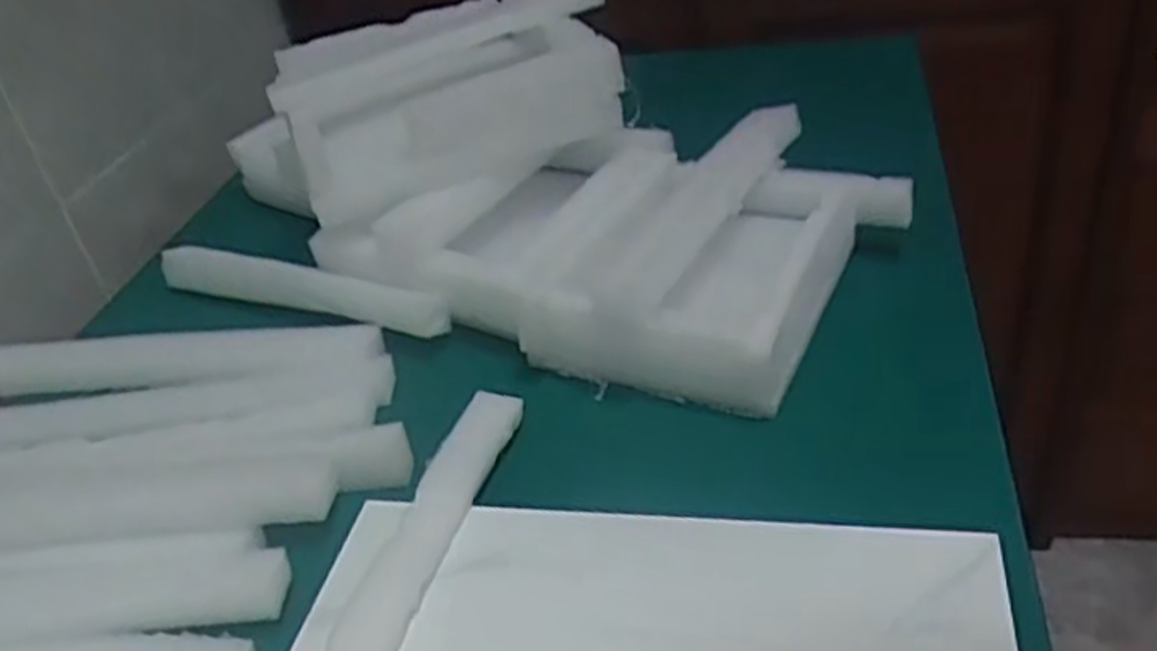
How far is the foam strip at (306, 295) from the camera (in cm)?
64.2
